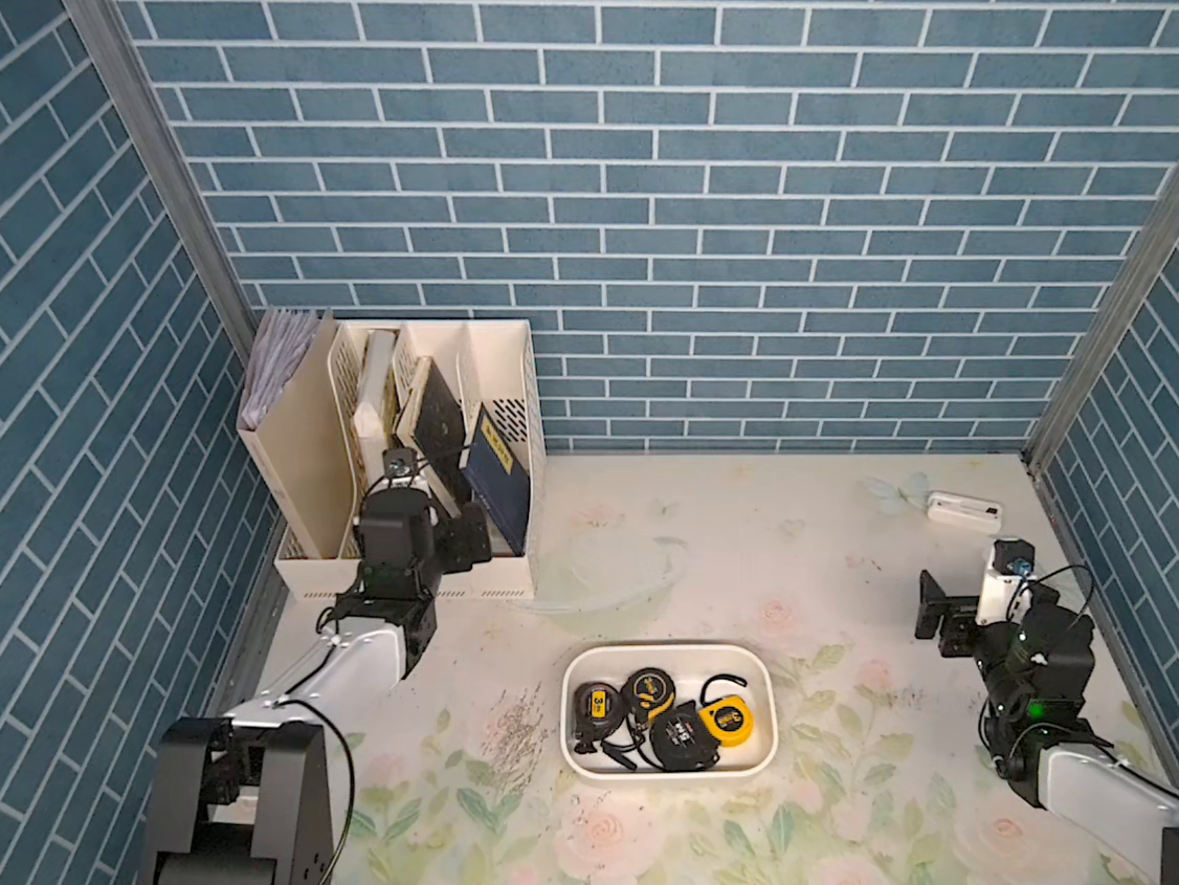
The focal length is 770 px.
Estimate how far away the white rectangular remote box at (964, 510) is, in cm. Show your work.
Actual span ≈ 11.5 cm
Edge pixels: (926, 501), (1001, 520)
Apparent span = √((1001 - 926)² + (520 - 501)²) = 77 px
Depth = focal length × actual span / apparent span = 770 × 11.5 / 77 = 115.0 cm
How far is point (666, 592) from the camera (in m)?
1.068
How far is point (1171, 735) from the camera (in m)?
0.980
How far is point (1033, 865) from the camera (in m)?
0.847
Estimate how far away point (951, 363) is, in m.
1.141
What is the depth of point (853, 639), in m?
1.035
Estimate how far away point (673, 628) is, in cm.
103.3
